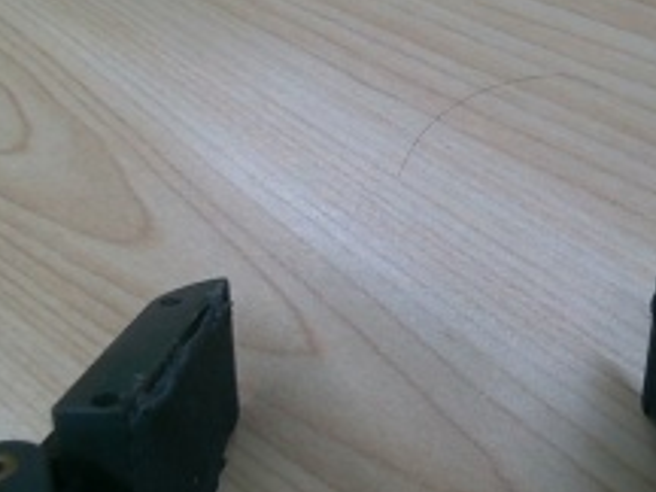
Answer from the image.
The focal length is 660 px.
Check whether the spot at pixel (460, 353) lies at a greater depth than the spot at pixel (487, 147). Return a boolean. False
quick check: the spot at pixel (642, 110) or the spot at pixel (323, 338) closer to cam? The spot at pixel (323, 338)
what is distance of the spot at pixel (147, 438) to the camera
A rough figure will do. 63 mm
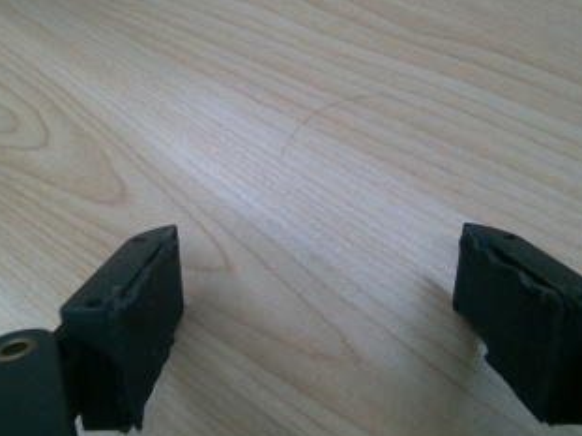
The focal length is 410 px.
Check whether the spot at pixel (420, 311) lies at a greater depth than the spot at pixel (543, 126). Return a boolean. False
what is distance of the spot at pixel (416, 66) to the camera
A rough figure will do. 152 mm
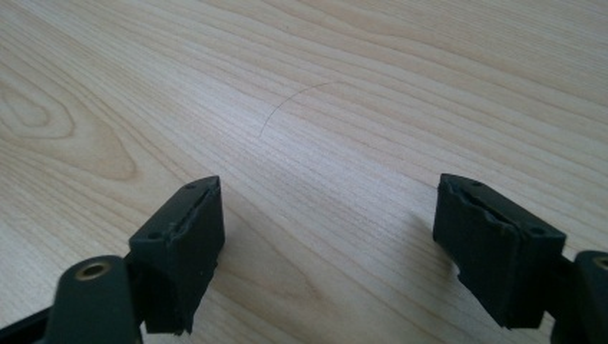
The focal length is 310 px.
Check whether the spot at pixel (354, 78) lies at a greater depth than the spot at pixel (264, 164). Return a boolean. True
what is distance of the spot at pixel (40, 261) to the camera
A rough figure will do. 101 mm
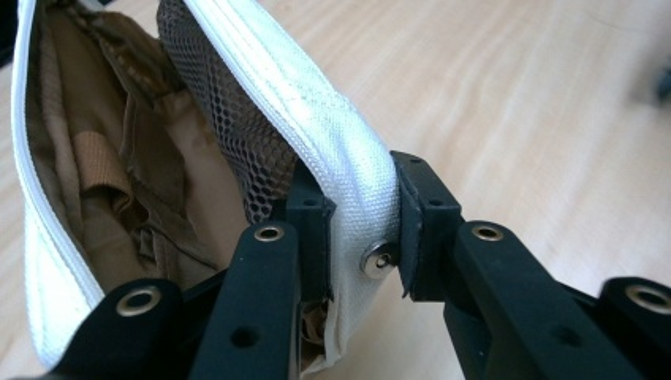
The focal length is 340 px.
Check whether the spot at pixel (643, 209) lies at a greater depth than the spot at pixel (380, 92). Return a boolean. False
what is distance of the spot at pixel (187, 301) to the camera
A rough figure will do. 66 mm
